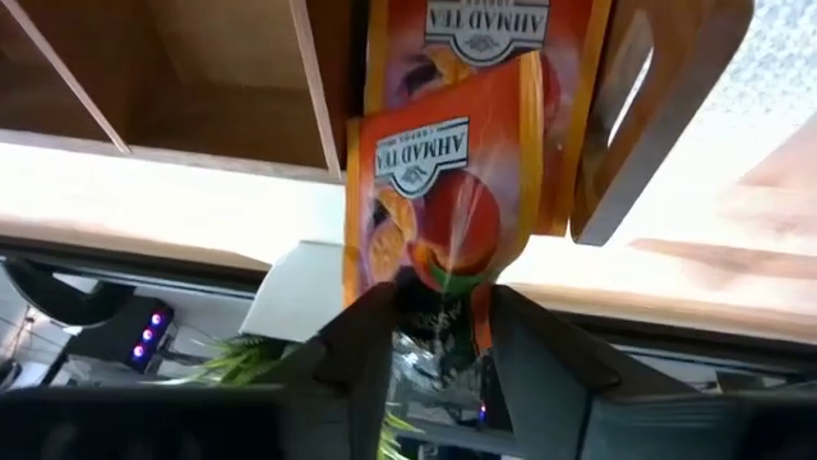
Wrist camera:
Operator question: how far should I jog the arm left/right and up/down to center on the orange-red sachet at pixel (439,192)? Answer in a sentence.

Go 0.3 cm to the left and 3.1 cm up.

